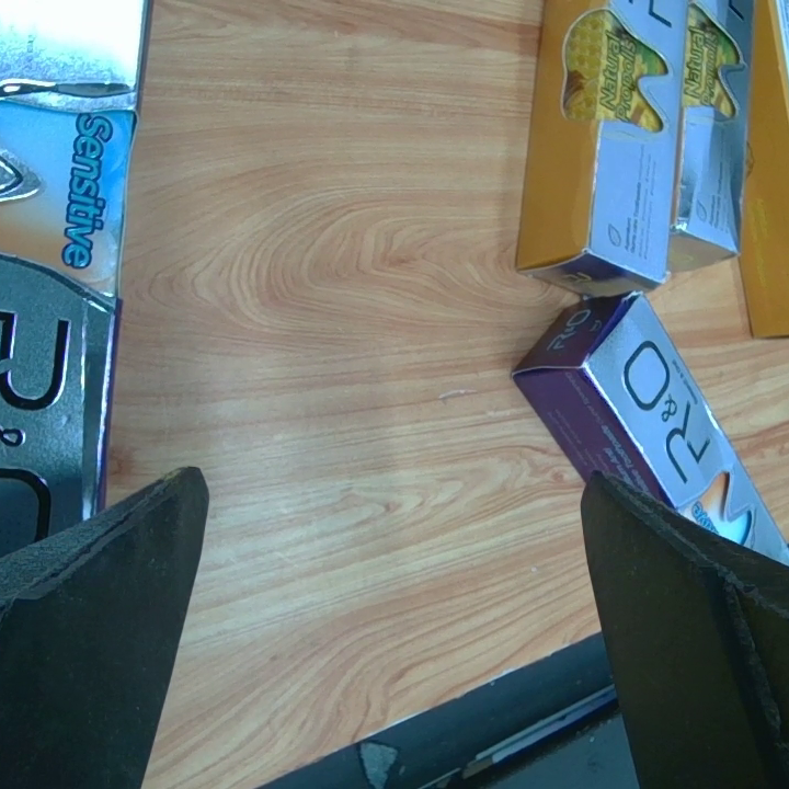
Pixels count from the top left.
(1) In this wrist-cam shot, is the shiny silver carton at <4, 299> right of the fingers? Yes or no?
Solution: no
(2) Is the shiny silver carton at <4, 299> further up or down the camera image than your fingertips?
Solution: up
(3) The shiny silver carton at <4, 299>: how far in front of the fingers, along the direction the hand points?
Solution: about 4.3 cm
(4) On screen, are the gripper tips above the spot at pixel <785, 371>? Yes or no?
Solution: no
